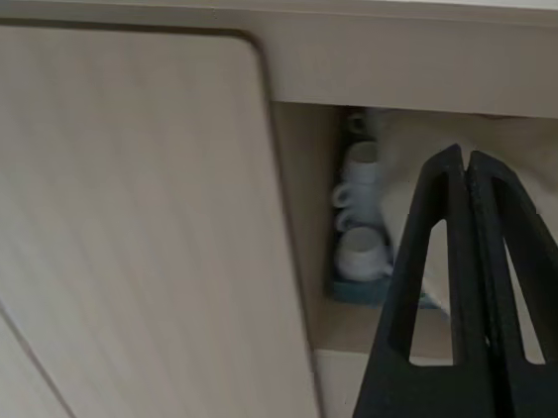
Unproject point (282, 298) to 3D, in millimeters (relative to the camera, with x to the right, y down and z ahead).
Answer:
(8, 103, 767)

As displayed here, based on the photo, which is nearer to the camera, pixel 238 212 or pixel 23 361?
pixel 238 212

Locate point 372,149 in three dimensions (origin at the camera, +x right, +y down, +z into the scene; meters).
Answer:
(0.126, -0.081, 0.862)

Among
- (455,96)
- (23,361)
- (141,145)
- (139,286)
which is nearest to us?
(455,96)

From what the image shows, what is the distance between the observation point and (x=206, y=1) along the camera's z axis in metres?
0.538

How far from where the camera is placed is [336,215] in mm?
912

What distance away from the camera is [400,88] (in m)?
0.550

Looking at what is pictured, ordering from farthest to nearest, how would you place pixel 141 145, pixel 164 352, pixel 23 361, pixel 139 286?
pixel 23 361 > pixel 164 352 > pixel 139 286 > pixel 141 145

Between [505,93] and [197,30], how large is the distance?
0.865 ft

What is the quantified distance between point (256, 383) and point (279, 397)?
41 millimetres

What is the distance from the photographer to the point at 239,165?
64.3 cm

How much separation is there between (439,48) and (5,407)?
93.3 cm

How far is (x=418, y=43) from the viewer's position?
512 millimetres

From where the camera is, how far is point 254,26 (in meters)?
0.547

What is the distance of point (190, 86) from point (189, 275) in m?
0.262

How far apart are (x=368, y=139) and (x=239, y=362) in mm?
344

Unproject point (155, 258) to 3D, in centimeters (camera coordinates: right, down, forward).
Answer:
(-13.3, 5.4, 77.0)

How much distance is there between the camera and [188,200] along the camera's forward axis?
2.272 ft

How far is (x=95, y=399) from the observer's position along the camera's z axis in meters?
1.034

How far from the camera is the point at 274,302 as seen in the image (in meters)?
0.777

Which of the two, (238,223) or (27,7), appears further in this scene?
(238,223)

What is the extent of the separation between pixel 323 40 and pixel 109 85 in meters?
0.202

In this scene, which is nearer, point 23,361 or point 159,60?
point 159,60
